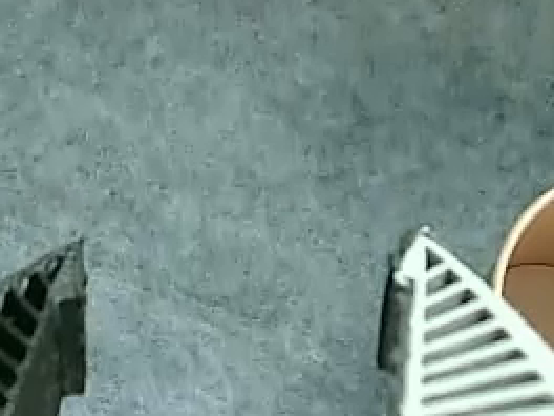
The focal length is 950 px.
point (429,335) range from camera - 11.1 cm
point (112,232) range from camera - 32.9 cm
farther from viewpoint point (40,324) vs point (292,288) - point (292,288)
point (361,91) camera depth - 34.2 cm
depth reading for point (301,120) - 33.9 cm
camera depth of point (110,158) - 33.3 cm
